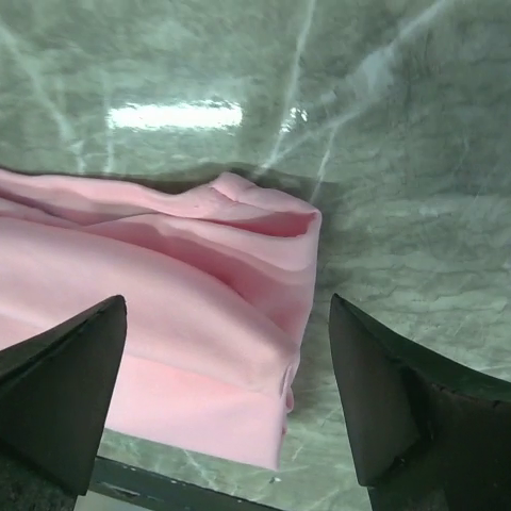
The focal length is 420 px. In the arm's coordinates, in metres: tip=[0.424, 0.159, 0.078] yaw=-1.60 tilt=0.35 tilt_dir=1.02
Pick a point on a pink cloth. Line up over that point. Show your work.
Pink cloth: at (13, 252)
Going straight down, the gripper lands at: (263, 225)
Offset right in the image: about -0.121 m
Offset up in the image: about -0.023 m
Image right, in the arm's axes = (cos(yaw), sin(yaw)) = (cos(-1.60), sin(-1.60)) = (-0.029, -1.000)
Image up, in the arm's axes = (-sin(yaw), cos(yaw)) = (1.000, -0.029)
Move = offset right * image right + offset up * image up = -0.121 * (-0.029, -1.000) + (-0.023) * (1.000, -0.029) = (-0.019, 0.122) m
New position = tip + move = (0.424, 0.159) + (-0.019, 0.122) = (0.405, 0.281) m
Length of the move = sqrt((-0.019)^2 + 0.122^2) = 0.123 m
Lined up already (within 0.02 m)? 0.123 >= 0.02, so no
